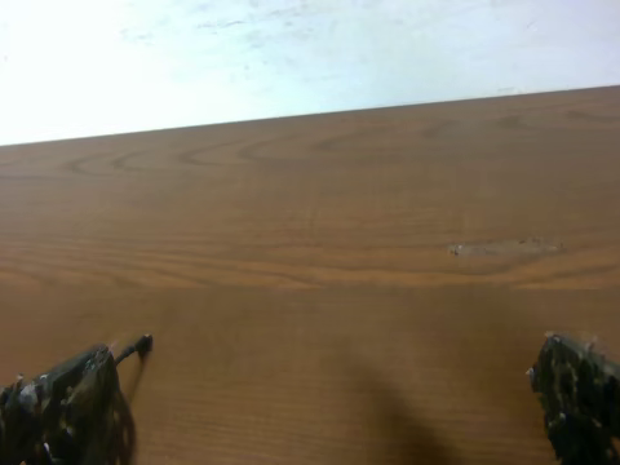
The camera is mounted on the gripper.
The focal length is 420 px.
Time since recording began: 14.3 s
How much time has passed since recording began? 14.3 s have passed since recording began.
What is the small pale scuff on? The pale scuff is on the brown wood-grained surface.
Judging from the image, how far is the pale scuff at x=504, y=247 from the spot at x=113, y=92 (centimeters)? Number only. 62.5
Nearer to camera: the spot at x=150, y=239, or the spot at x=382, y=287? spot at x=382, y=287
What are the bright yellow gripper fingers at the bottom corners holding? The fingers are black, and they hold nothing.
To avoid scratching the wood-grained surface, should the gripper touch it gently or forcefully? Gently
